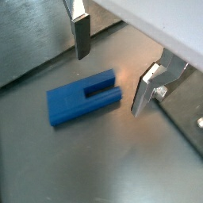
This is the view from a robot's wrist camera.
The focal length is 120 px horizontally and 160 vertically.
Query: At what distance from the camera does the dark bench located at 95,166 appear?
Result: 14.4 cm.
